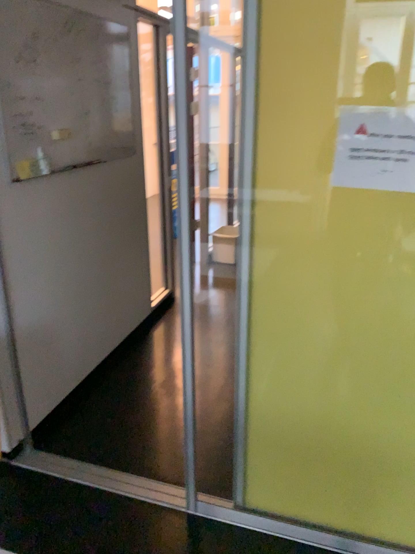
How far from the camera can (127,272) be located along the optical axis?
3.19 metres

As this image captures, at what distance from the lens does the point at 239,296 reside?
161cm

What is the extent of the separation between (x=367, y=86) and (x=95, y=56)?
67.0 inches

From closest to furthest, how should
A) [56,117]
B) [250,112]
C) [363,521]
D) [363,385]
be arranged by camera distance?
[250,112]
[363,385]
[363,521]
[56,117]

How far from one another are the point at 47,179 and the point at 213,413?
4.91ft

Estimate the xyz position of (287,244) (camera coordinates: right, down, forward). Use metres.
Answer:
(0.26, -0.09, 1.50)

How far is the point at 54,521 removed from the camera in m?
1.88

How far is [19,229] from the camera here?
6.77 ft

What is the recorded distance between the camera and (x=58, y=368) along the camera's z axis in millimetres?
2473

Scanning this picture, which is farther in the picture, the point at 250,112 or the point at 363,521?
the point at 363,521

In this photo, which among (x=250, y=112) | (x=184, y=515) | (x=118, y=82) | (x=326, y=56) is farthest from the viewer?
(x=118, y=82)

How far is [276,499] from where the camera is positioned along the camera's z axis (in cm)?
186

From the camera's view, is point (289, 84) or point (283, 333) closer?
point (289, 84)

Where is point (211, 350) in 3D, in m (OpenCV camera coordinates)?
(0.04, 0.54, 3.15)

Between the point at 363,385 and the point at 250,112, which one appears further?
the point at 363,385

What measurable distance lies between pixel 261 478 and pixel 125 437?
81cm

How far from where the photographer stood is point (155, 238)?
362 centimetres

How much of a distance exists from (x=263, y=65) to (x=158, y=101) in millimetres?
2204

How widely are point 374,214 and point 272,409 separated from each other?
0.81 m

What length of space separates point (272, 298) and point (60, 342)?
1374mm

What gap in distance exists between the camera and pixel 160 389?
2.75 metres

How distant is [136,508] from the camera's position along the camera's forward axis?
6.37 feet

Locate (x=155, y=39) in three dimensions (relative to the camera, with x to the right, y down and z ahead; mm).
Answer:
(-344, -1562, 3113)
